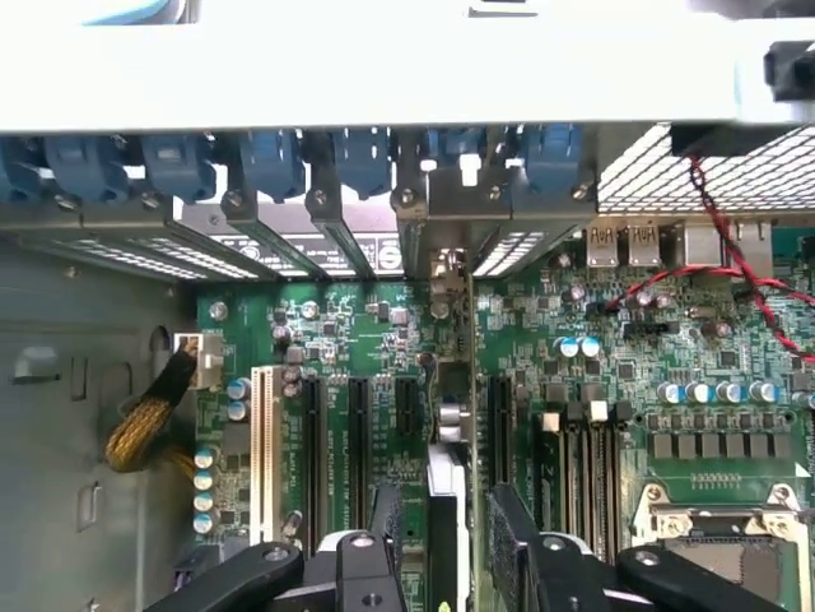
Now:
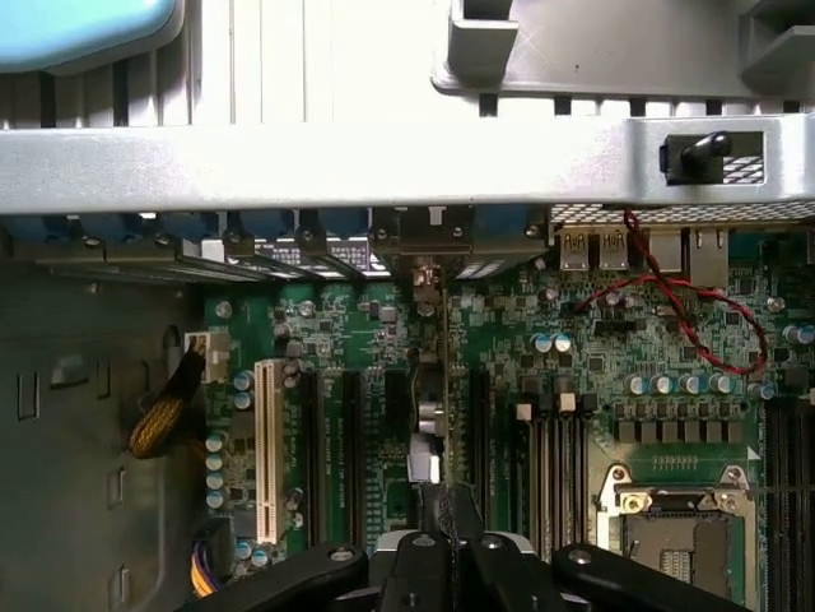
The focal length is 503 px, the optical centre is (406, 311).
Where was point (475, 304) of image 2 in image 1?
[493, 305]
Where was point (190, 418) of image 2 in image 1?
[177, 430]
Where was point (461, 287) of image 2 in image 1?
[478, 286]
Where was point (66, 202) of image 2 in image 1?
[27, 118]
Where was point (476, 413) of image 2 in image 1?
[497, 425]
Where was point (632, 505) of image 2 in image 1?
[670, 529]
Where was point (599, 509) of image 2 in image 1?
[633, 533]
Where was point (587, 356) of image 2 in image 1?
[616, 362]
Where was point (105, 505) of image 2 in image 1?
[74, 526]
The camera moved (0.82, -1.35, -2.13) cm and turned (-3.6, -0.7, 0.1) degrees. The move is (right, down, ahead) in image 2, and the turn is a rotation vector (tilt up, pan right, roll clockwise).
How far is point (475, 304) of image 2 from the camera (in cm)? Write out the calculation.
In image 1: (493, 305)
Lens distortion: small
With the camera's turn undone = (493, 305) rotated by (3.6, 0.7, -0.1) degrees = (500, 273)
Shift in y = 273 - 304 = -31 px
Pixels from centre = 273 - 311 = -38 px
Depth = (focal length · move down - pixels from centre · move ahead) / shift = (503 · (-1.35) - (-38) · (-2.13)) / (-31) = (-679.05 - 80.94) / (-31) = -759.99 / (-31) = 24.5 cm
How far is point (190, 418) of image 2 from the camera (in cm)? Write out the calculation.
In image 1: (177, 430)
Lens distortion: small
With the camera's turn undone = (177, 430) rotated by (3.6, 0.7, -0.1) degrees = (187, 397)
Shift in y = 397 - 418 = -21 px
Pixels from centre = 397 - 311 = 86 px
Depth = (focal length · move down - pixels from centre · move ahead) / shift = (503 · (-1.35) - 86 · (-2.13)) / (-21) = (-679.05 - (-183.18)) / (-21) = -495.87 / (-21) = 23.6 cm
